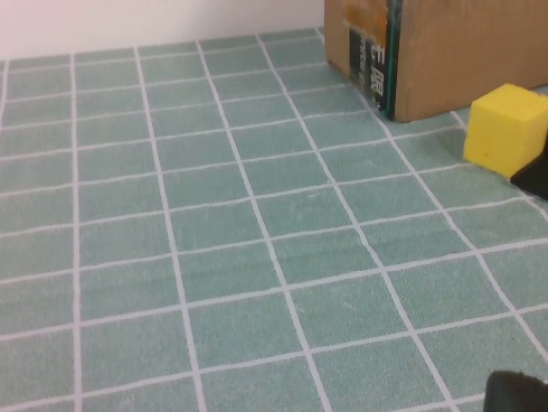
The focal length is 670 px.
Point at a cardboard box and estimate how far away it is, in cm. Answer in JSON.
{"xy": [422, 56], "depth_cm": 42.8}
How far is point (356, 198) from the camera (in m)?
0.389
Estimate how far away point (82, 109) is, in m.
0.502
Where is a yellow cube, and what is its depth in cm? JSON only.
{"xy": [511, 118], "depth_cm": 38.0}
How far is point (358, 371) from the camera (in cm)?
28.8
